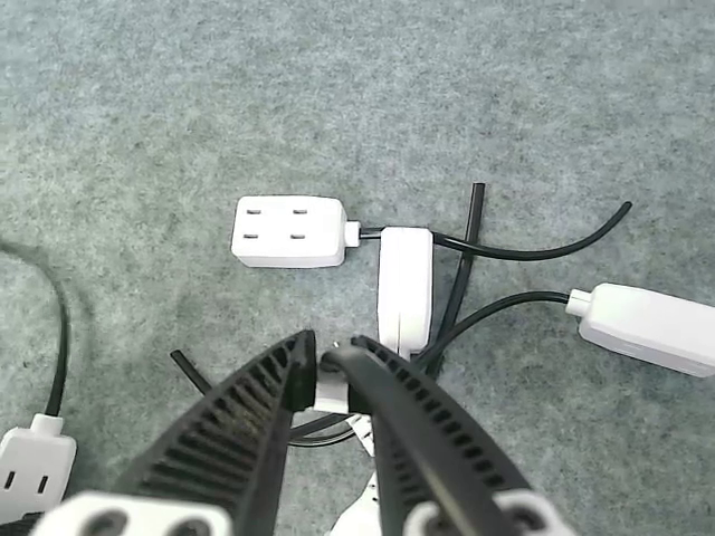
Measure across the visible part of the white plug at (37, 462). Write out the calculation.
Actual span ~ 3.9 cm
Edge pixels: (37, 414), (37, 511)
Apparent span = 511 - 414 = 97 px
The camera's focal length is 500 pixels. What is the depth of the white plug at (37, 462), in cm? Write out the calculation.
Depth = focal length * actual span / apparent span = 500 * 3.9 / 97 = 20.1 cm
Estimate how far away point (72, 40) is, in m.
0.31
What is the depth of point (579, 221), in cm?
22.7
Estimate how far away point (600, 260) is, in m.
0.22
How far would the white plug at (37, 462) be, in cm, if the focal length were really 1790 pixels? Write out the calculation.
Depth = focal length * actual span / apparent span = 1790 * 3.9 / 97 = 72.0 cm
